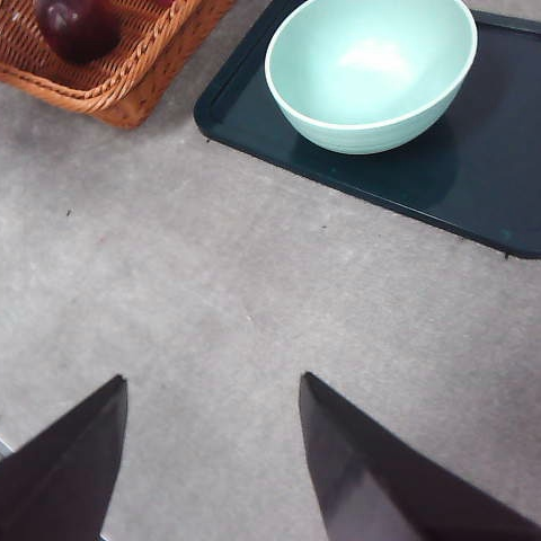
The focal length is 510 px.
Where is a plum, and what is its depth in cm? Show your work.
Pixel: (77, 27)
Endpoints: (41, 32), (120, 32)
Apparent span = 120 - 41 = 79 px
Actual span ≈ 6.5 cm
Depth = focal length · actual span / apparent span = 510 · 6.5 / 79 = 42.0 cm
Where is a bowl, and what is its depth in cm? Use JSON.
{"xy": [369, 68], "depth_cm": 35.9}
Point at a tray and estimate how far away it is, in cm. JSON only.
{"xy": [506, 214], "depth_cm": 29.3}
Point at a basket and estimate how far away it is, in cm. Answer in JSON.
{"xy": [122, 79], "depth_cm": 34.9}
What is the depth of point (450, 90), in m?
0.272
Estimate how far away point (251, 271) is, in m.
0.328
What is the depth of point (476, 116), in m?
0.328
